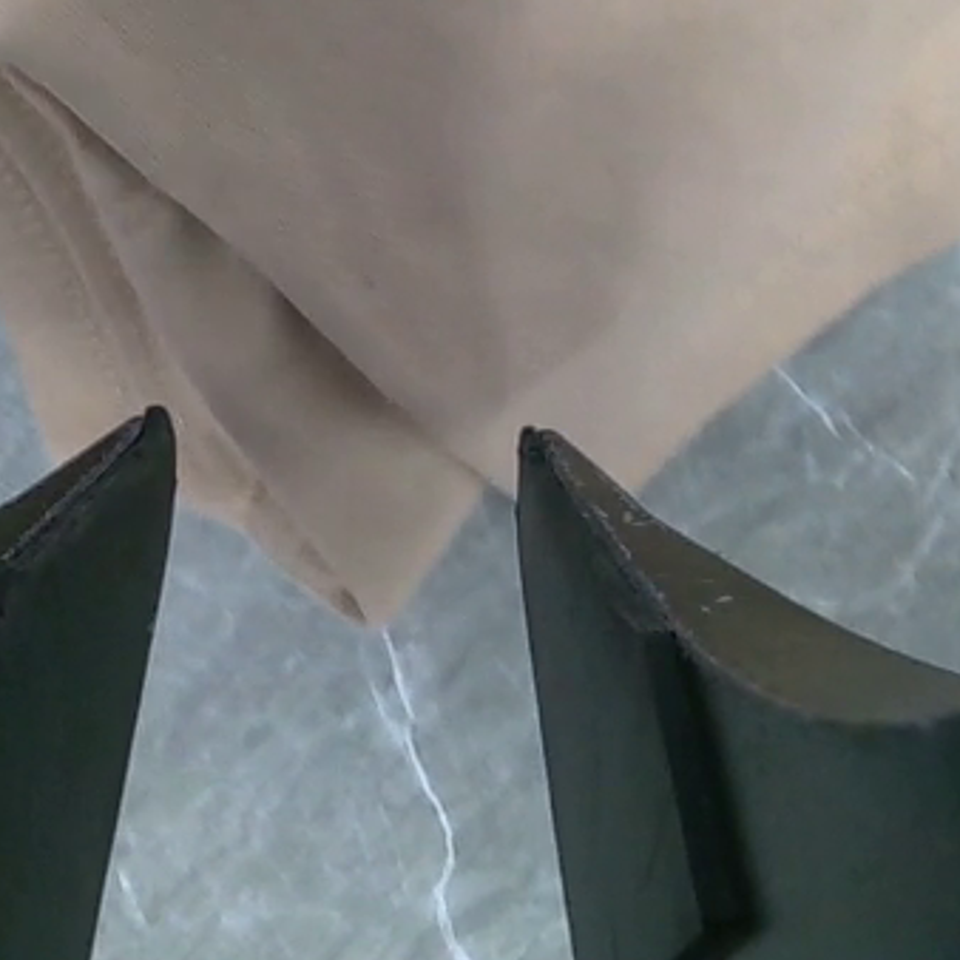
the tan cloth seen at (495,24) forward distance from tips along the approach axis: 2.1 inches
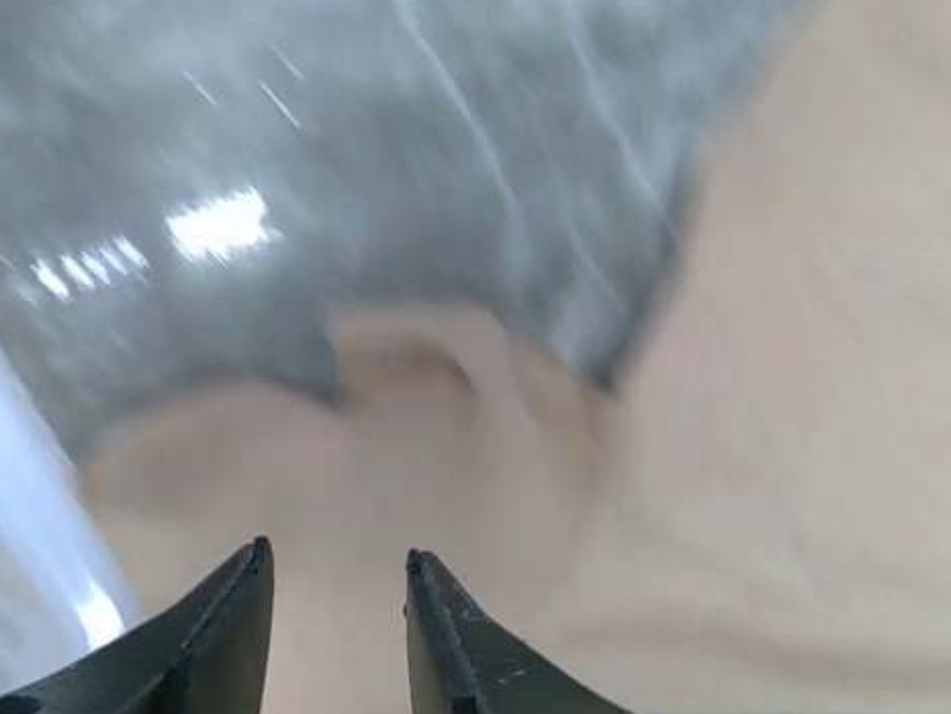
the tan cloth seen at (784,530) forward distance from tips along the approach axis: 2.6 inches
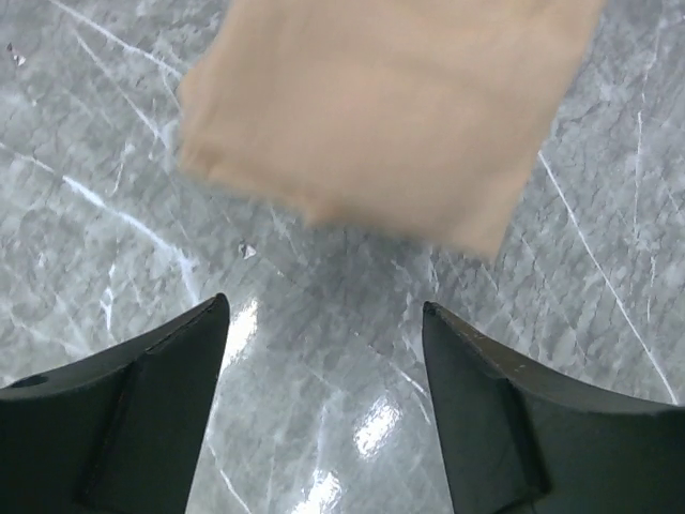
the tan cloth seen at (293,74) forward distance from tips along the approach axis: 7.0 inches
